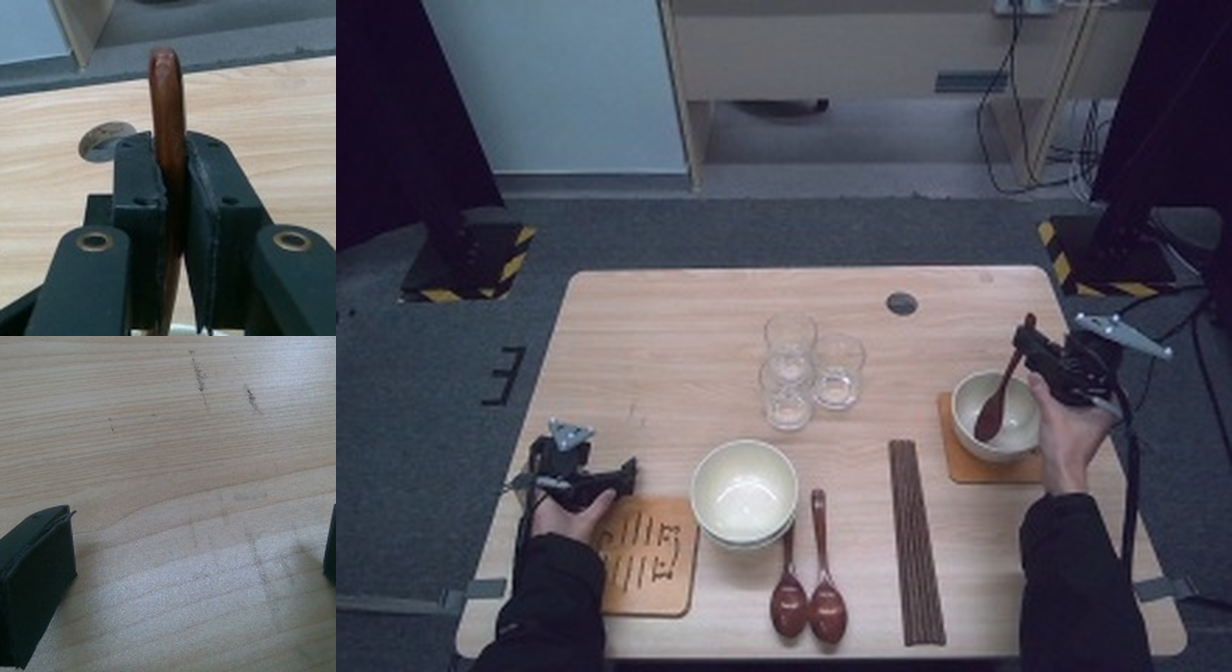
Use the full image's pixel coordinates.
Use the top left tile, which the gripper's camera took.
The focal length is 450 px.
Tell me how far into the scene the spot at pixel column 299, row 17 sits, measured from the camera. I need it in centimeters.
155.8 cm.
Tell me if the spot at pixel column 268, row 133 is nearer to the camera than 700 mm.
Yes.
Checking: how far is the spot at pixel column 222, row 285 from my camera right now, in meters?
0.081 m.
